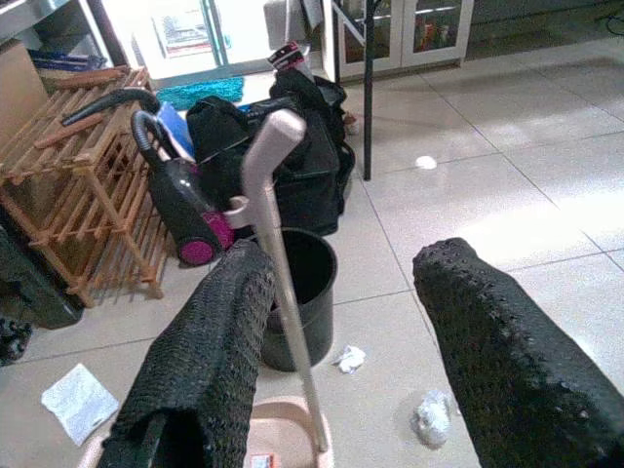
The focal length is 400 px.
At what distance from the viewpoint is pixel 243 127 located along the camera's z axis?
113.2 centimetres

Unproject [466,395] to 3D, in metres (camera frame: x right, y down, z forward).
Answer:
(0.029, 0.031, 0.075)

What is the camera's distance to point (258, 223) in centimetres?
35.6

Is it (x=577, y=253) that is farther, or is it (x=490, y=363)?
(x=577, y=253)

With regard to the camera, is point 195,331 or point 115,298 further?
point 115,298

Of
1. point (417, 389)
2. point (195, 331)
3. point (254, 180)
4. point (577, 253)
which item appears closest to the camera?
point (195, 331)

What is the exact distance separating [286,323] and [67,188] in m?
0.955

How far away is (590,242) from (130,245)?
1.242 meters

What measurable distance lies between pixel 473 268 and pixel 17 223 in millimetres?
1124

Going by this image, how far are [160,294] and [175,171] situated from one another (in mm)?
356

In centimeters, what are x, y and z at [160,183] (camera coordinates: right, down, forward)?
(-41.7, -12.9, 108.2)

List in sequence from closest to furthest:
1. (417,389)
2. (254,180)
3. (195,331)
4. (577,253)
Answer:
1. (195,331)
2. (254,180)
3. (417,389)
4. (577,253)

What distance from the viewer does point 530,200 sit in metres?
1.259

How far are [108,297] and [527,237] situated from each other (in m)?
1.240

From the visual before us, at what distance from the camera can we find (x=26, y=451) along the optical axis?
2.830 ft

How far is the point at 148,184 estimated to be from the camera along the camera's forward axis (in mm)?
1086

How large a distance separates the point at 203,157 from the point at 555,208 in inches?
42.22

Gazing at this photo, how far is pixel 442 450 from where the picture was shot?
2.536 feet

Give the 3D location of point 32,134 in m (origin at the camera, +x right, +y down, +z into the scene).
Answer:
(-0.698, -0.241, 0.980)

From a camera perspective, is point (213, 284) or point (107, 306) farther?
point (107, 306)

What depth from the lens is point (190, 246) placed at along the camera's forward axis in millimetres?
1157

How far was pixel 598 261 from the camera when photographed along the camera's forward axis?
1058 millimetres

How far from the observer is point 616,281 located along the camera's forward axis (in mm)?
1007
